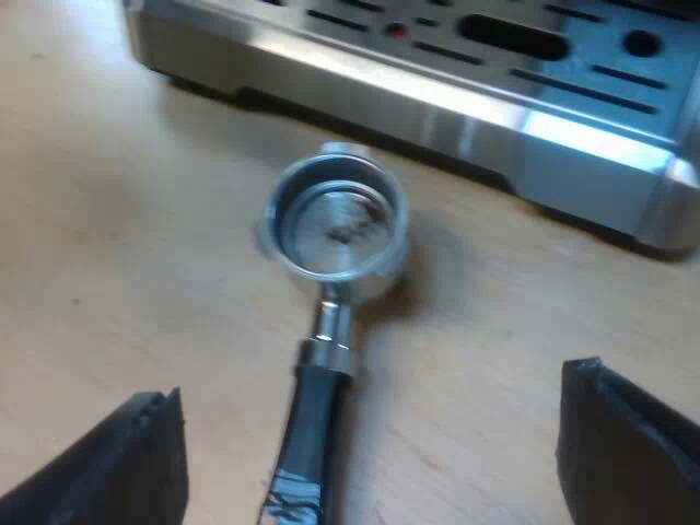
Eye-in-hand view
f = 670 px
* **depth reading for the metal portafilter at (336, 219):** 12 inches.
